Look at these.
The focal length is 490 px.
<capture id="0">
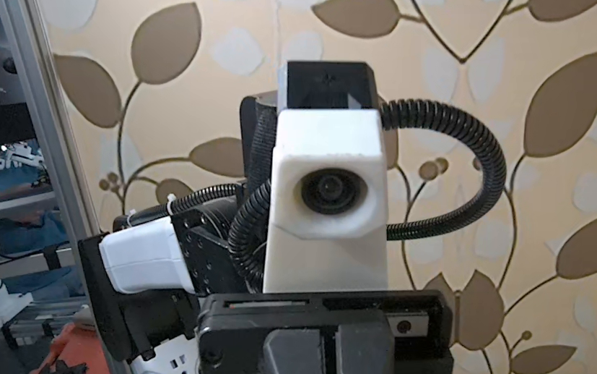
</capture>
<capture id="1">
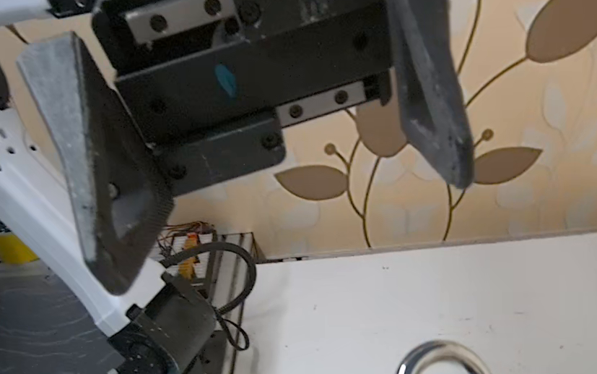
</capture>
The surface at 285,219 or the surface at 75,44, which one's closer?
The surface at 75,44.

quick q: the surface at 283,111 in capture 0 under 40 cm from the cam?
Yes.

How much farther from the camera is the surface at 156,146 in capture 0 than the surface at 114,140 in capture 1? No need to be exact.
55 cm.

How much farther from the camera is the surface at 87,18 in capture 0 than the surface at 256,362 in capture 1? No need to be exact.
13 cm.

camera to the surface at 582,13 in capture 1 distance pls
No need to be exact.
About 64 cm.

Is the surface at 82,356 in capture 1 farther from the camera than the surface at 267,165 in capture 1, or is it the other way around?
The surface at 82,356 in capture 1.

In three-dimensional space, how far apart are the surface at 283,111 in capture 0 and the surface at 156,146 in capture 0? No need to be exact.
About 61 cm.

